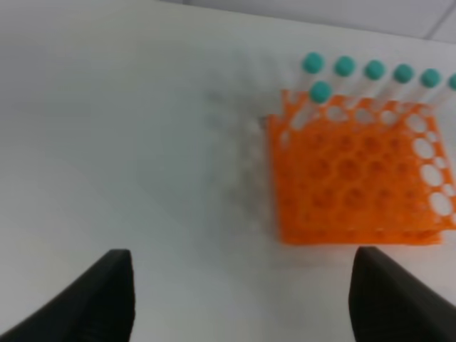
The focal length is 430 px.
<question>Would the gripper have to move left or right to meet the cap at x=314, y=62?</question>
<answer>To reach the cap at x=314, y=62, the hand has to go right.</answer>
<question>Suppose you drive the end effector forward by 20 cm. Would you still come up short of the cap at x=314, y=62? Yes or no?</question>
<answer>Yes</answer>
